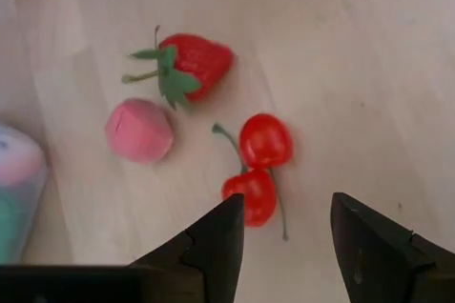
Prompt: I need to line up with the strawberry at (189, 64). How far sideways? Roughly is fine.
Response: left 4 cm

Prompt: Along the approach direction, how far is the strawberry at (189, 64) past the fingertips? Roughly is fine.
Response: roughly 4 cm

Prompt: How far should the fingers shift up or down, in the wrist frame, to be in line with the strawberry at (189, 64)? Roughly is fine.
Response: up 5 cm

